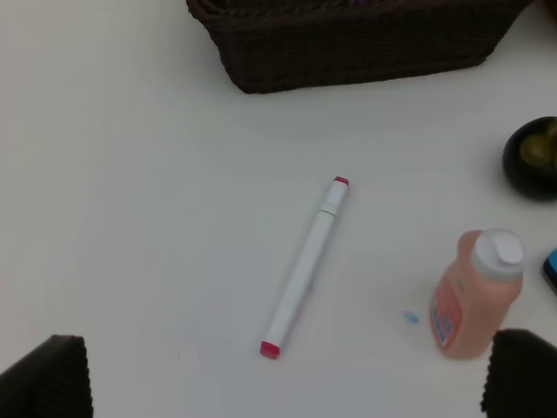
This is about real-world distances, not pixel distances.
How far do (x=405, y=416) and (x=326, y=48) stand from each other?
0.933 feet

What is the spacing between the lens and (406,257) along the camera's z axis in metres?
0.445

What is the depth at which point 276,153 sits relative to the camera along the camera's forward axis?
0.497 m

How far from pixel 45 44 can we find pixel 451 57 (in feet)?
1.232

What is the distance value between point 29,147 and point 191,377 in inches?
9.65

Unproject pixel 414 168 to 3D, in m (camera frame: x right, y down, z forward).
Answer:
(0.109, -0.032, 0.490)

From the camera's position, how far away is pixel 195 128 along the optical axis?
1.680 ft

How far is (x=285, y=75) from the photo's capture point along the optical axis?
51.8 cm

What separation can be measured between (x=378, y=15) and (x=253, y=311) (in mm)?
240

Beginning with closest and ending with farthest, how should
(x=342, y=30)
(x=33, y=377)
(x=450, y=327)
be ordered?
(x=33, y=377), (x=450, y=327), (x=342, y=30)

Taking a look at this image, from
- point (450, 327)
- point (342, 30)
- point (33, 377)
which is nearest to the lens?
point (33, 377)

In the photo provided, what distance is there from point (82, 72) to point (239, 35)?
0.178 meters

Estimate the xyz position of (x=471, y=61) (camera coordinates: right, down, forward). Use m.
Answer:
(0.172, -0.131, 0.544)

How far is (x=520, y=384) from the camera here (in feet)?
0.334

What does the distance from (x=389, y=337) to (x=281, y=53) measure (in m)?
0.237

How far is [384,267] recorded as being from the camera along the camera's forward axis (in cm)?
43.9

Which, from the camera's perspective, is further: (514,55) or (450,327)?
(514,55)

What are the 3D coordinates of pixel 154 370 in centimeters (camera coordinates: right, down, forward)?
(-7.9, 10.3, 39.0)

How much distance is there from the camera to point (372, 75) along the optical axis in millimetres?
537

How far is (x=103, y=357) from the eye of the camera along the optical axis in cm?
39.4

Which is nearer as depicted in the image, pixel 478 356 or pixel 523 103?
pixel 478 356

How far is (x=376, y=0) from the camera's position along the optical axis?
45.0cm

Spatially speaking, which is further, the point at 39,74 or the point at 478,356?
the point at 39,74
